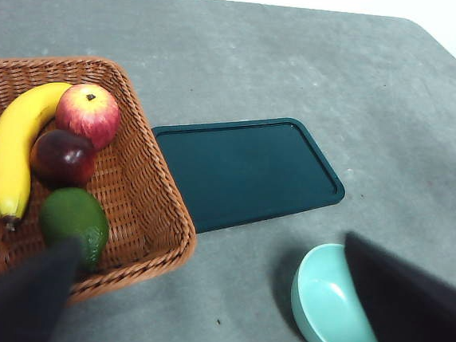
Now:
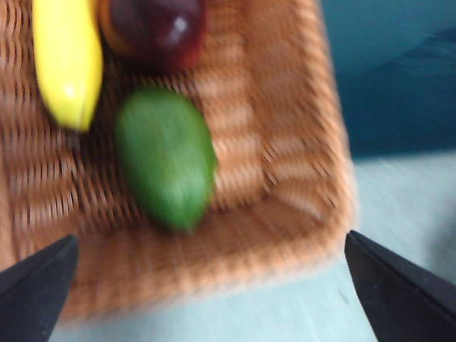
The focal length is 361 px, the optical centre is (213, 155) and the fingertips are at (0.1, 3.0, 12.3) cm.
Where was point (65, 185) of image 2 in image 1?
[1, 265]
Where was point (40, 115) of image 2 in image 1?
out of view
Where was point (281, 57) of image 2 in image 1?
[141, 168]
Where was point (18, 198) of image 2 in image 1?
out of view
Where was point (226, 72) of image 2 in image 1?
[112, 188]
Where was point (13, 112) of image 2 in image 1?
out of view
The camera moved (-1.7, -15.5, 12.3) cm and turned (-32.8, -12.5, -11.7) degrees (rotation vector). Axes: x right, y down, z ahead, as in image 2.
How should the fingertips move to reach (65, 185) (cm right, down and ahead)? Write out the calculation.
Match in image 1: (1, 265)
Lens distortion: small
With the camera's turn undone = (1, 265) rotated by (32.8, 12.5, 11.7) degrees = (98, 18)
Shift in y = 18 - 185 = -167 px
Pixels from centre = 18 - 155 = -137 px
Depth = (focal length × move down - pixels from centre × move ahead) / shift = (361 × (-15.5) - (-137) × 12.3) / (-167) = (-5595.5 - (-1685.1)) / (-167) = -3910.4 / (-167) = 23.4 cm
Right of the camera = (x - centre x) × depth / focal length = (65 - 213) × 23.4 / 361 = -9.6 cm
Down from the camera = (y - centre y) × depth / focal length = (185 - 155) × 23.4 / 361 = 1.9 cm
Offset = (right, down, depth) - fingertips = (-9.6, 1.9, 23.4) - (0.1, 3.0, 12.3) = (-9.7, -1.1, 11.1) cm
Between the fingers? no
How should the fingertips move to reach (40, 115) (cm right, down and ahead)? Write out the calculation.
Match in image 1: out of view, so can't triangulate
Estimated depth ≈ 21.7 cm
Right of the camera = (x - centre x) × depth / focal length = (40 - 213) × 21.7 / 361 = -10.4 cm
Down from the camera = (y - centre y) × depth / focal length = (115 - 155) × 21.7 / 361 = -2.4 cm
Offset = (right, down, depth) - fingertips = (-10.4, -2.4, 21.7) - (0.1, 3.0, 12.3) = (-10.5, -5.4, 9.4) cm
Between the fingers? no
